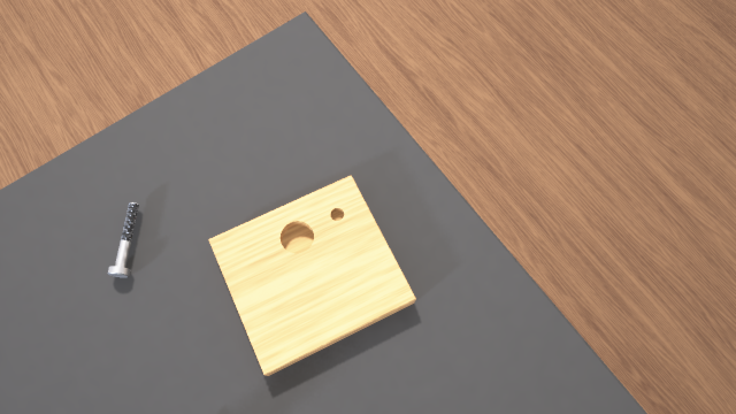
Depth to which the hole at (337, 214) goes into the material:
0.2 in
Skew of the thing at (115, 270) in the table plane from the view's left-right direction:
86°
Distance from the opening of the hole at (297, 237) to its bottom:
0.3 in
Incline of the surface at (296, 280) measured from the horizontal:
0°
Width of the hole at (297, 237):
0.8 in
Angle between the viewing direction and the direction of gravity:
20°
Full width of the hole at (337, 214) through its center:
0.3 in
